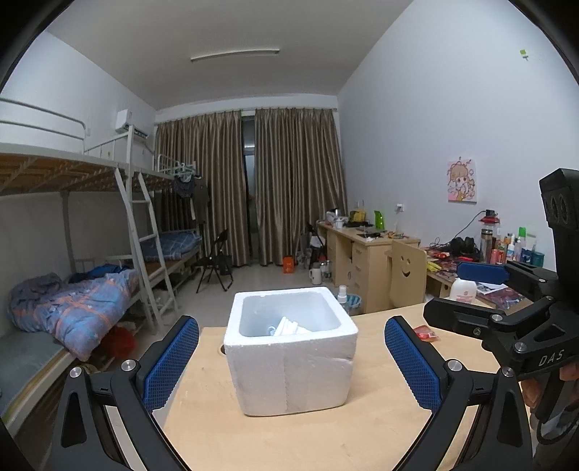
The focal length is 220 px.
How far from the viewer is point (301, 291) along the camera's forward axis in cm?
41.8

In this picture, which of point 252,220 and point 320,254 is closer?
point 320,254

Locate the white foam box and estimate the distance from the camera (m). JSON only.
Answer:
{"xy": [291, 356], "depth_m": 0.264}

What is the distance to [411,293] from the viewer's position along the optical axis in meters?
1.065

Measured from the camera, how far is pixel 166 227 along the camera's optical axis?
11.401 feet

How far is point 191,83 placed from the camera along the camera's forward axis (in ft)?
8.094

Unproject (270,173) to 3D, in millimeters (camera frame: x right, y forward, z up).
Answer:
(-335, 3484, 1285)

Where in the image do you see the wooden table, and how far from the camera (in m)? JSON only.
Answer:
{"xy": [290, 442], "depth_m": 0.239}

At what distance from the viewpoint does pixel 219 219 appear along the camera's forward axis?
3556 millimetres

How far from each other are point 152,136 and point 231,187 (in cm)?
188.0

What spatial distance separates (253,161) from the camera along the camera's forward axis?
359.4 cm

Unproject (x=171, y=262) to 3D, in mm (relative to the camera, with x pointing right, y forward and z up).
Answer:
(-1505, 2520, -127)

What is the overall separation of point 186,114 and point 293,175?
90.55 inches

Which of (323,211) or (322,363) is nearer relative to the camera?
(322,363)

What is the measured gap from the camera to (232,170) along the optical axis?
11.214 feet

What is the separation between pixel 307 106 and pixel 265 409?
415.3 cm

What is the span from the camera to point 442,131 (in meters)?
1.243

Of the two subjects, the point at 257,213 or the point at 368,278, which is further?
the point at 257,213

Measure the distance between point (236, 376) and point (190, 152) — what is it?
12.736 ft
